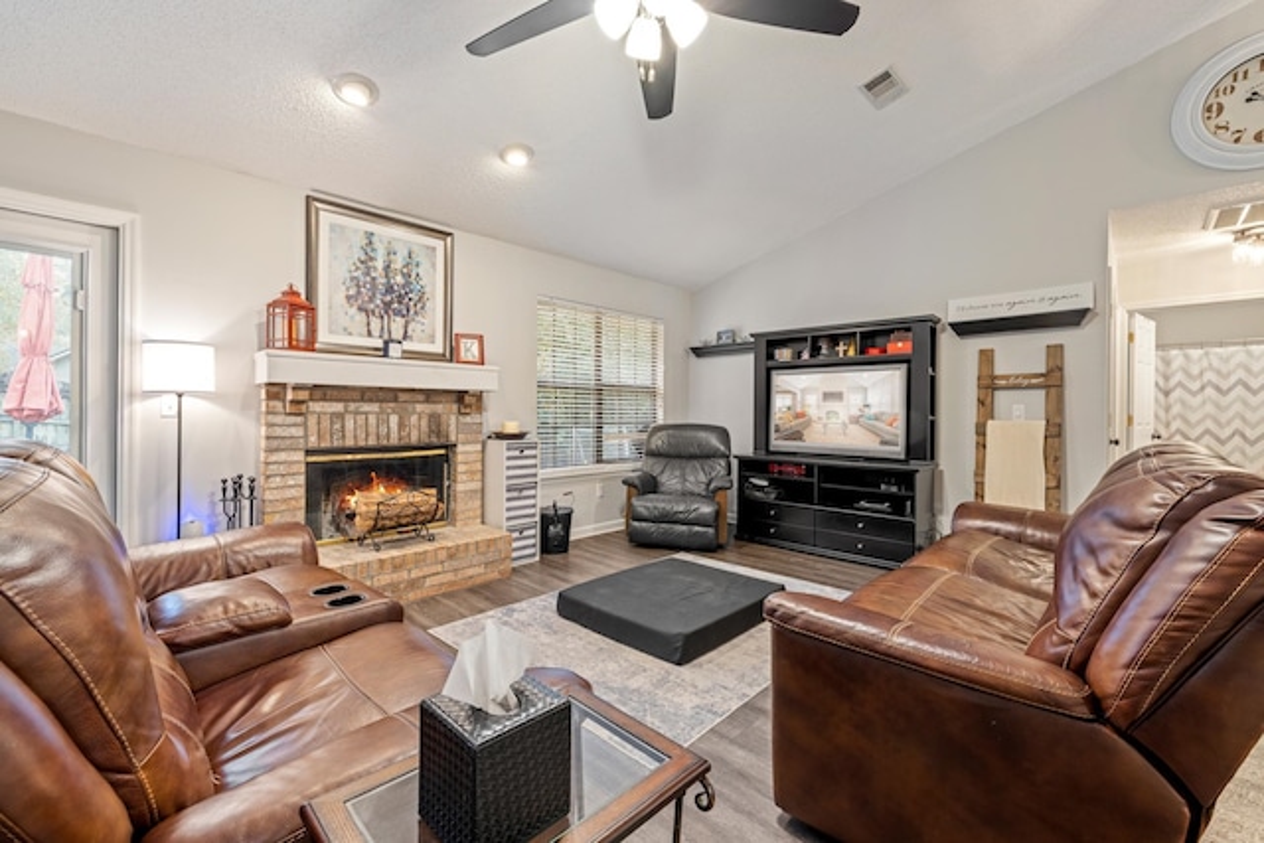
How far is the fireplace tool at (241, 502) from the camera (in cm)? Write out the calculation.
Edges: (238, 473), (238, 529)
Physical span parallel to the image plane: about 32.7 cm
Span in pixels = 529 - 473 = 56 px
Focal length: about 560 px
Distance from the camera = focal length * physical span / span in pixels = 560 * 32.7 / 56 = 327.0 cm
